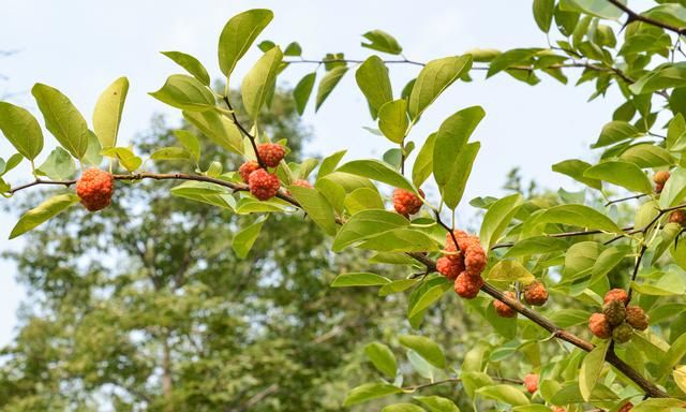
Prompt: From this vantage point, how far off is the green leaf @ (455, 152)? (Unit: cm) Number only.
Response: 60.9

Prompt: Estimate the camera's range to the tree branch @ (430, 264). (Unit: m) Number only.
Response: 0.665

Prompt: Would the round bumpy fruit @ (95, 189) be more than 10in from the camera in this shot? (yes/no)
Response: yes

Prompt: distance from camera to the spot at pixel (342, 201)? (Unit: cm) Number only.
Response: 66.0

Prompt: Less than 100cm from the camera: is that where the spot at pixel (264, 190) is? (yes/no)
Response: yes

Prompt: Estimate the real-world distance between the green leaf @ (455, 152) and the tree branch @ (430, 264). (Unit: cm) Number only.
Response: 8.9

